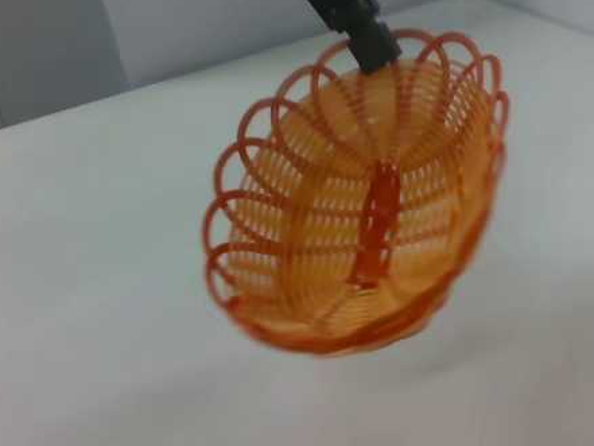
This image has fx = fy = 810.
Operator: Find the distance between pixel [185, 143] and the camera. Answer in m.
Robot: 0.759 m.
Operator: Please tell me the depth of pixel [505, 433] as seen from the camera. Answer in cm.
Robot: 38.9 cm.
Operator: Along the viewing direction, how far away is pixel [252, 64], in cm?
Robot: 92.8 cm.
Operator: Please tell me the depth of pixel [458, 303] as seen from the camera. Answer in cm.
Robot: 47.8 cm.
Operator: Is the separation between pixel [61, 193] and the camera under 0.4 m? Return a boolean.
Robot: False
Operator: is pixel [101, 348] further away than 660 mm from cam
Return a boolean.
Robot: False
